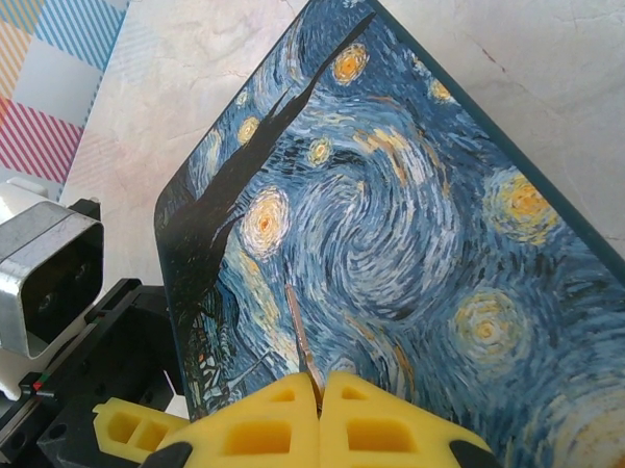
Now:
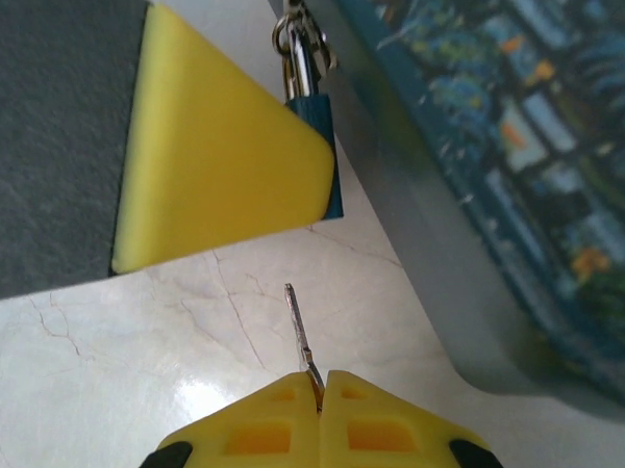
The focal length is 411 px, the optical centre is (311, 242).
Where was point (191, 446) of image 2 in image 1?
on the gripper
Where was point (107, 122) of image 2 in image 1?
out of view
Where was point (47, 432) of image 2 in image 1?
out of view
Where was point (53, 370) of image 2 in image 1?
out of view
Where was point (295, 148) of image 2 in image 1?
out of view
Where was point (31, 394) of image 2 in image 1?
out of view
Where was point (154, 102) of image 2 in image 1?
out of view
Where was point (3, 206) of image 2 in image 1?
out of view
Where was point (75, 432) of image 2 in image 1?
out of view
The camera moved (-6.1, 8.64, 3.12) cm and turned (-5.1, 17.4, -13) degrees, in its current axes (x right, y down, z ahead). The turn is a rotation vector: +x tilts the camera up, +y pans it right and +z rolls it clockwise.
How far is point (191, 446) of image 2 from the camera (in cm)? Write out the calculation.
Match in image 1: it moves with the camera, so can't triangulate
Depth ≈ 6.3 cm
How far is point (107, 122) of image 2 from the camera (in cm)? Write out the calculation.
Match in image 1: out of view, so can't triangulate
Depth ≈ 5.1 cm
